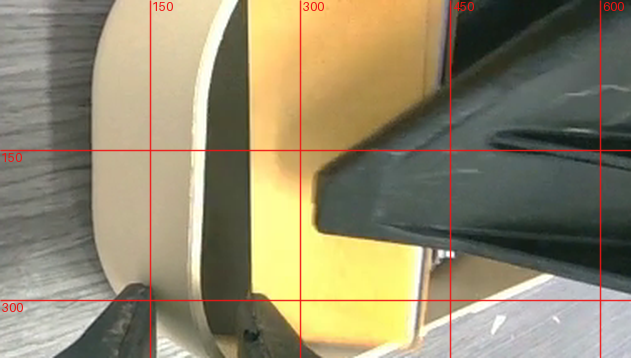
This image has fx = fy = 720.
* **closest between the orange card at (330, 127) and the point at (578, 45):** the point at (578, 45)
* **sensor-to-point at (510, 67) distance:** 12.9 cm
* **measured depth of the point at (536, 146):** 13.2 cm
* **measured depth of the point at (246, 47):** 15.1 cm
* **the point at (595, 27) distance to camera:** 12.3 cm
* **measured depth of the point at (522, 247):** 14.3 cm
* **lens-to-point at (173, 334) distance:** 14.2 cm
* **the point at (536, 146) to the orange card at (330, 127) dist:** 4.2 cm
